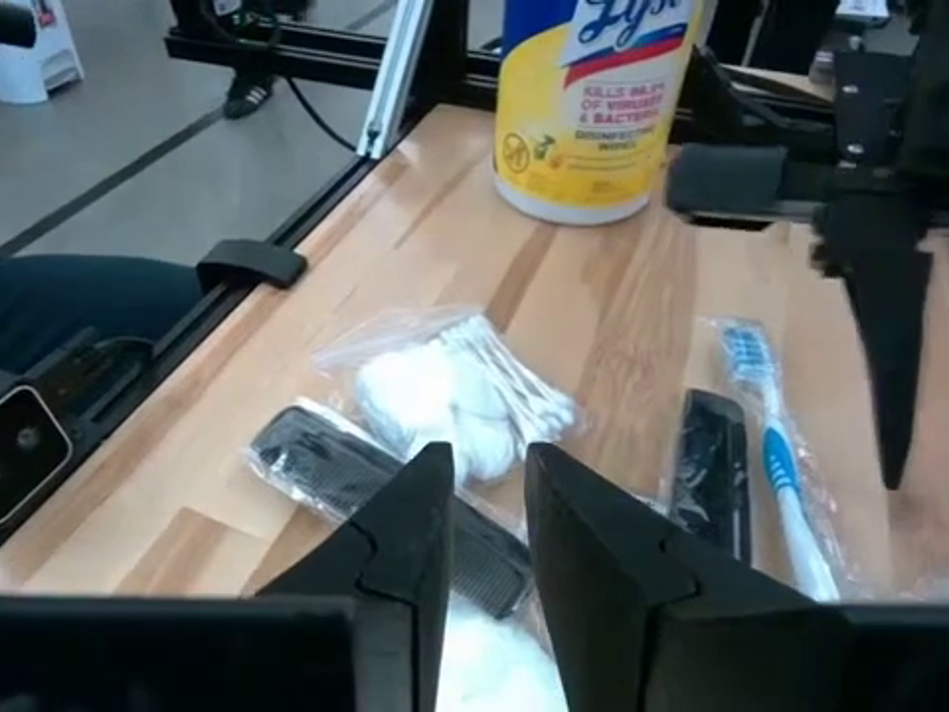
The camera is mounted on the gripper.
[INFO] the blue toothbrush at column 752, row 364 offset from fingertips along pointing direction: 18.8 cm
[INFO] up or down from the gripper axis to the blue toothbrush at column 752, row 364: down
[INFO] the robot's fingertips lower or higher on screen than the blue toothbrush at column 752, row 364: lower
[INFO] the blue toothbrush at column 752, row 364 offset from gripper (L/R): right 14.2 cm
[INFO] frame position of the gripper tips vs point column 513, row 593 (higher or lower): higher
